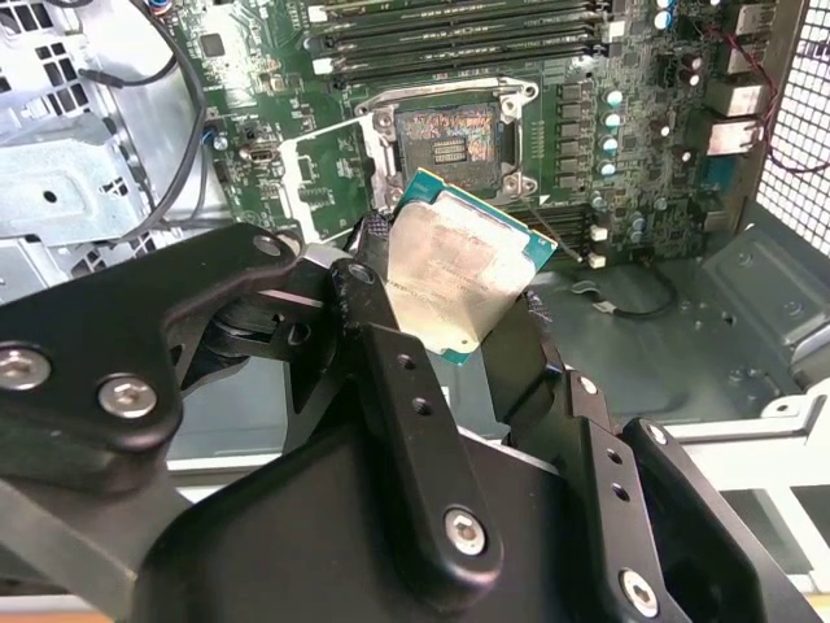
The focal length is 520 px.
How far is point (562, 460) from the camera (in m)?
0.094
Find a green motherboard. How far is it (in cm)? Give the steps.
Position in the image: (568, 110)
Endpoints: (210, 133), (755, 133)
Size in the image = 755 - 210 = 545 px
Actual size: about 29.8 cm
Depth = focal length * actual size / size in the image = 520 * 29.8 / 545 = 28.4 cm
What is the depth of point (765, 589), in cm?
7.9
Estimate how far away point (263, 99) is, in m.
0.290
